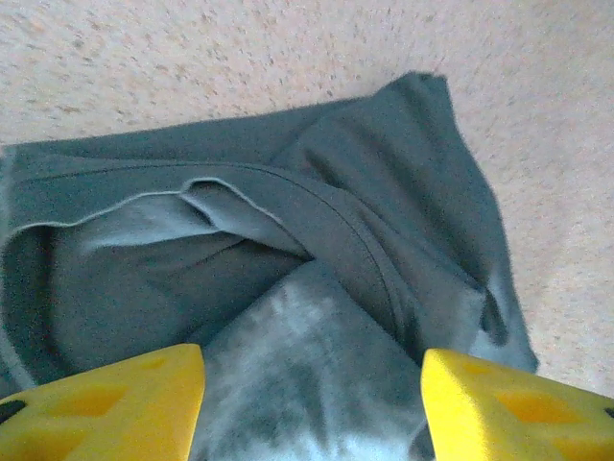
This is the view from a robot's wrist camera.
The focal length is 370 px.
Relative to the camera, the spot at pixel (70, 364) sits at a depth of 6.2 inches.
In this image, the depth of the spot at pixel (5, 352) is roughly 5.5 inches.
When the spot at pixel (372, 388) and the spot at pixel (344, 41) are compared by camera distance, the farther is the spot at pixel (344, 41).
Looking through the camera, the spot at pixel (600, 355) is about 12.8 inches away.
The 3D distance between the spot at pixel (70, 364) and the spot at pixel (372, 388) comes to 5.1 inches.
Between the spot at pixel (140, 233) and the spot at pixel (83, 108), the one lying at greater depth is the spot at pixel (83, 108).
